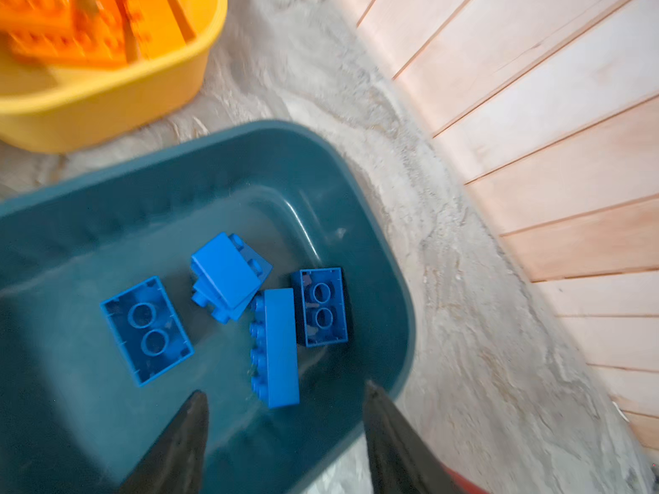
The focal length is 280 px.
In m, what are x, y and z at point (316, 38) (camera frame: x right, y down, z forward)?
(-0.015, -0.187, 0.269)

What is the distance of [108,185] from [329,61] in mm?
231

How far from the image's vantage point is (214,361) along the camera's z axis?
0.581ft

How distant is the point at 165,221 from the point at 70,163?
6.9 centimetres

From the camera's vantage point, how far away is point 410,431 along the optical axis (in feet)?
0.249

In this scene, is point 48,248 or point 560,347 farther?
point 560,347

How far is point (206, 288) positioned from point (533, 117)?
31.7 cm

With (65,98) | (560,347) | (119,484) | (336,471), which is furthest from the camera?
(560,347)

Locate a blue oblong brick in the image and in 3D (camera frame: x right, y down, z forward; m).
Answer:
(276, 346), at (-0.033, 0.056, 0.167)

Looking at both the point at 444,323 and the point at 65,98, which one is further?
the point at 444,323

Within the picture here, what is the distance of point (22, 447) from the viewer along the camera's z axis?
0.123m

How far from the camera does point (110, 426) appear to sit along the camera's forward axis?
144 millimetres

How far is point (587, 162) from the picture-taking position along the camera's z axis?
0.290m

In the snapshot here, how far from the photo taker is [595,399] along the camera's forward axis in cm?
36.4

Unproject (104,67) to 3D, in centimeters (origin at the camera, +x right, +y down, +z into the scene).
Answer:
(-15.3, -11.6, 16.8)

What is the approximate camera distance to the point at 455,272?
0.985 feet

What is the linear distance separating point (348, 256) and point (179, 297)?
11.6 cm

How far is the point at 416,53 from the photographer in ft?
1.030
